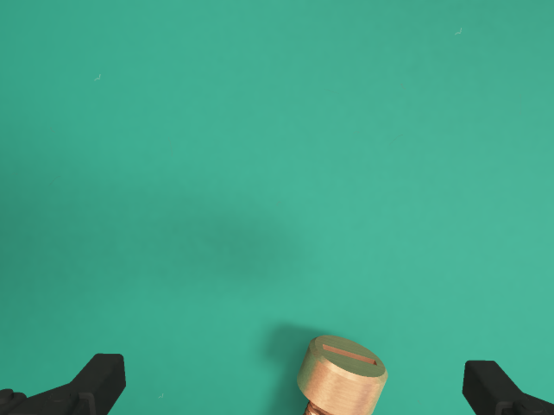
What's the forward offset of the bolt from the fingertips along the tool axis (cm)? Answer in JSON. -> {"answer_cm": 4.5}
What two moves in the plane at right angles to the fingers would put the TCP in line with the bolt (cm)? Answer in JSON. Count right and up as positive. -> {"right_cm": 2.0, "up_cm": -3.0}
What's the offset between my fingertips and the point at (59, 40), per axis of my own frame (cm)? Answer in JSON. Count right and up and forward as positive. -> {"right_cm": -10.1, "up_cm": 11.1, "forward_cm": 7.7}
